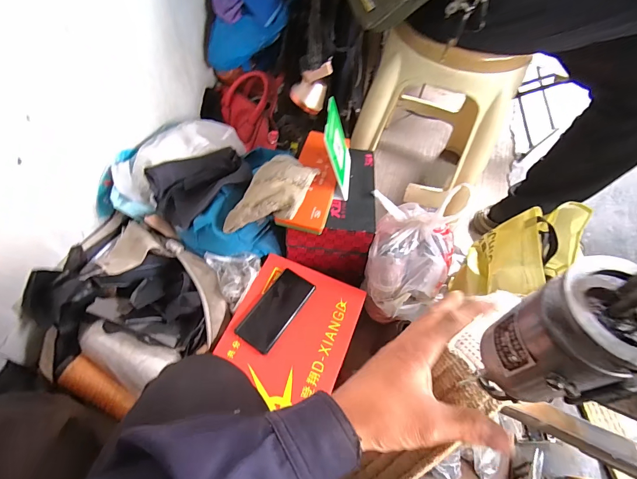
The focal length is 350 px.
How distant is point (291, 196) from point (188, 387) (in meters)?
0.352

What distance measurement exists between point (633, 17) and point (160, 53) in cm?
77.3

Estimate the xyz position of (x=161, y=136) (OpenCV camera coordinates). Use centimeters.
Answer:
(-32.3, -21.1, 71.2)

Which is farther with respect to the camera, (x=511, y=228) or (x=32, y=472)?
(x=511, y=228)

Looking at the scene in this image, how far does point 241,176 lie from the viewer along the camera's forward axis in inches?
25.95

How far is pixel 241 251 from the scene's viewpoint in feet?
2.218

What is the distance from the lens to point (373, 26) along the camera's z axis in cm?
53.8

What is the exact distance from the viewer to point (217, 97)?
87.9cm

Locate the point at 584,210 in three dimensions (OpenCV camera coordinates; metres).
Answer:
(0.508, -0.056, 0.661)

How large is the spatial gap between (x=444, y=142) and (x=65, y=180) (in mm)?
964

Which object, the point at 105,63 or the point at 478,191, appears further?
the point at 478,191

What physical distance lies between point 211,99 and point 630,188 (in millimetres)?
1194

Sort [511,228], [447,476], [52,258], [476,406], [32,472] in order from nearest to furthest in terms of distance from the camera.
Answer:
[476,406] → [32,472] → [447,476] → [52,258] → [511,228]

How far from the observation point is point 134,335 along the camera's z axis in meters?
0.574

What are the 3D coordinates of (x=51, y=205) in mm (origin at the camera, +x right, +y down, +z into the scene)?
(-444, -56, 575)

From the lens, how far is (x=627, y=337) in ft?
0.558

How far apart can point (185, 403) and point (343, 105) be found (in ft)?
2.315

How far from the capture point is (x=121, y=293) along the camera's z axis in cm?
62.6

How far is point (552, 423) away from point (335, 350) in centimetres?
37.6

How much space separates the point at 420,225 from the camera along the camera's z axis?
0.673 metres

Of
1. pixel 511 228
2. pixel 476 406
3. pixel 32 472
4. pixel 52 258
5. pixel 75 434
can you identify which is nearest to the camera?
pixel 476 406

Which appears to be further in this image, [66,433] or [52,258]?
[52,258]

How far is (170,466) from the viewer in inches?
8.55
